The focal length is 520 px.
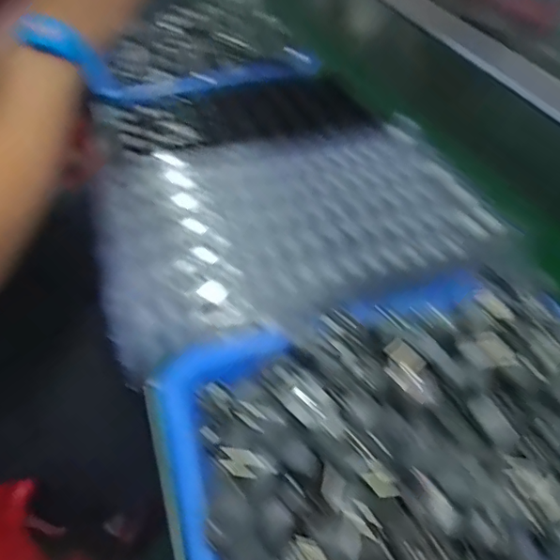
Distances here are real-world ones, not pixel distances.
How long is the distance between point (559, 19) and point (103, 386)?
1184 millimetres

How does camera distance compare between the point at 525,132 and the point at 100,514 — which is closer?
the point at 100,514

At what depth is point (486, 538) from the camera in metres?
0.29

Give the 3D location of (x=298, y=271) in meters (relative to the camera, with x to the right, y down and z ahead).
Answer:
(0.016, -0.008, 0.457)

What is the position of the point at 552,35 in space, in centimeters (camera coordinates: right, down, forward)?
(60.7, -54.4, 116.2)

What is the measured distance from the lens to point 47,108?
0.45 metres

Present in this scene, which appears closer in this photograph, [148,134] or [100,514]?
[148,134]

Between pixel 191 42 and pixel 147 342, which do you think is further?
pixel 191 42

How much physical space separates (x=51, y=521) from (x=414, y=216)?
2.310ft

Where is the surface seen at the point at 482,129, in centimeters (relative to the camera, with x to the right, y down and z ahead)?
(49.6, -36.9, 128.0)

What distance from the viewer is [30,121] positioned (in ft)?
1.46

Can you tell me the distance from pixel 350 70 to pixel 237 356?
80.21 inches

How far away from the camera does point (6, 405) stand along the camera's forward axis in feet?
1.90

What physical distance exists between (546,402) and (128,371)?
30.4 centimetres

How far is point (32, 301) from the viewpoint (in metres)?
0.52

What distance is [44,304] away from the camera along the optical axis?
0.53 m

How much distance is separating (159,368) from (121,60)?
575mm

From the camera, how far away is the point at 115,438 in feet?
2.21

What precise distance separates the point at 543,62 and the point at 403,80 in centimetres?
98.4

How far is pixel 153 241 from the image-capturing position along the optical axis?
477mm

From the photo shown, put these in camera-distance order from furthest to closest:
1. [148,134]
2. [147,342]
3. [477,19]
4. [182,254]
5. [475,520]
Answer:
[477,19], [148,134], [182,254], [147,342], [475,520]

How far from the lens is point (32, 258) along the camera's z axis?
484mm

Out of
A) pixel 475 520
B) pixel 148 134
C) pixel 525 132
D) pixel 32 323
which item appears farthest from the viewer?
pixel 525 132
